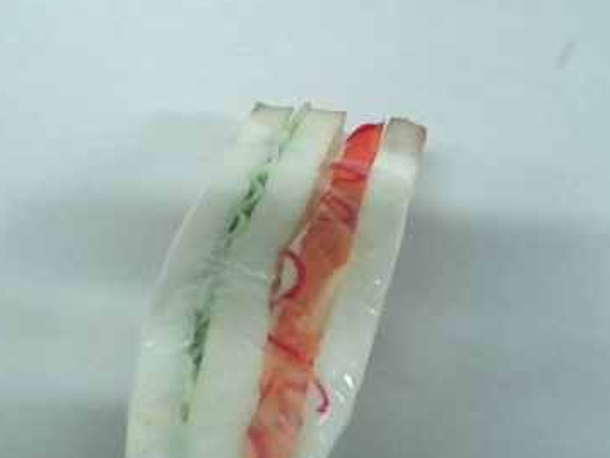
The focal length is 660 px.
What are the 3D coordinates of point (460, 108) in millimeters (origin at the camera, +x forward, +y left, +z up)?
(230, -53, 41)

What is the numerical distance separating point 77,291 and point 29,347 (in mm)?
28

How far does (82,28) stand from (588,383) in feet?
0.736

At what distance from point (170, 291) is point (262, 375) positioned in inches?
0.95

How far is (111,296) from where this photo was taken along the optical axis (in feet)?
0.771

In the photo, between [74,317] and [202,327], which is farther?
[74,317]

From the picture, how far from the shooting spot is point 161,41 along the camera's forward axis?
22.0 centimetres

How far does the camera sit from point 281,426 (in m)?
0.115

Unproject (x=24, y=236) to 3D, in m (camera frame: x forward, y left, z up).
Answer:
(0.228, 0.098, -0.003)

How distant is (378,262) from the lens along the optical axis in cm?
13.3

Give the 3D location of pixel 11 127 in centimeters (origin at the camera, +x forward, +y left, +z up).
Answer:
(22.1, 9.9, 3.4)

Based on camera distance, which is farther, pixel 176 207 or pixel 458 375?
pixel 458 375

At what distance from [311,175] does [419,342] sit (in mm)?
124

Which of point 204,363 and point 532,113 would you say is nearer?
point 204,363

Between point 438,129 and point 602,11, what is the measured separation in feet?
0.218

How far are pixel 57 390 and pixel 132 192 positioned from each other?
8.0 cm

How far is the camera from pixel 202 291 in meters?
0.125

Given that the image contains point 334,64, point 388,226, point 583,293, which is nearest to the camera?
point 388,226

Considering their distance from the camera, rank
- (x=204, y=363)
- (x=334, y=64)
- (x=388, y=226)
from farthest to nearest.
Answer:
(x=334, y=64), (x=388, y=226), (x=204, y=363)

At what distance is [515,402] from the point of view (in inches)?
10.04

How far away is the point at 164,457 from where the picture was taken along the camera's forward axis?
0.109 m

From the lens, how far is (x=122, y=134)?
0.225 metres

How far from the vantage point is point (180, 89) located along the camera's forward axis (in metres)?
0.223
